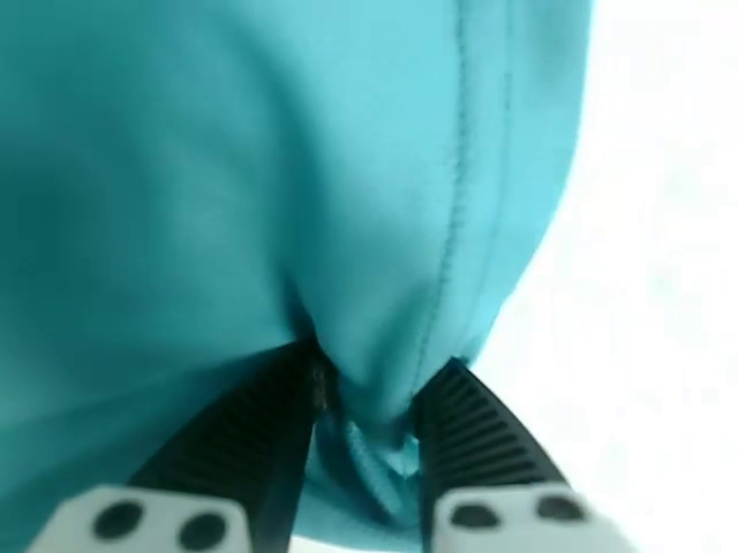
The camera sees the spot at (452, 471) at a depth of 8.7 centimetres.
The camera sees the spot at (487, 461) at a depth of 9.0 centimetres.
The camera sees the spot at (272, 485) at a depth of 8.6 centimetres.
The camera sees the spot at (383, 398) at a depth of 12.1 centimetres.
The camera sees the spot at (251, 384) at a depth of 11.1 centimetres.
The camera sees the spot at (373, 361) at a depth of 12.4 centimetres.
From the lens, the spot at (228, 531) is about 7.0 centimetres away.
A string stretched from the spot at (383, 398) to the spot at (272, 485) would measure 4.1 centimetres.
